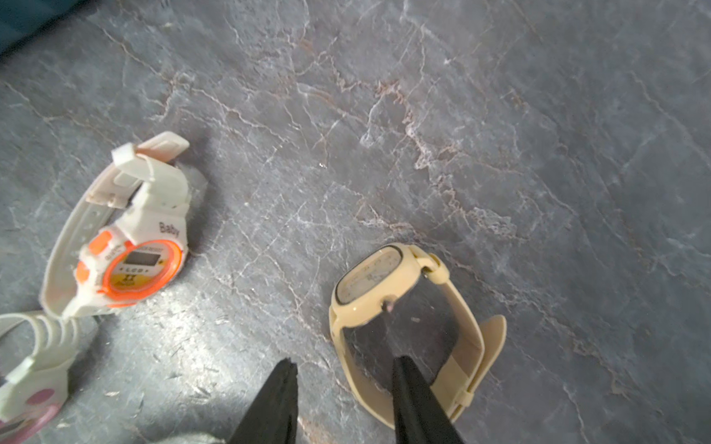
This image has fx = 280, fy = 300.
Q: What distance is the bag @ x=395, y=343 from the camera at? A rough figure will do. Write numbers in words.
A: Can't see any bag.
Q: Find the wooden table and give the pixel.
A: Not visible.
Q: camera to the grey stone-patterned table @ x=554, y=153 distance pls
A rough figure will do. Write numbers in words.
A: One hundred twenty-six millimetres.
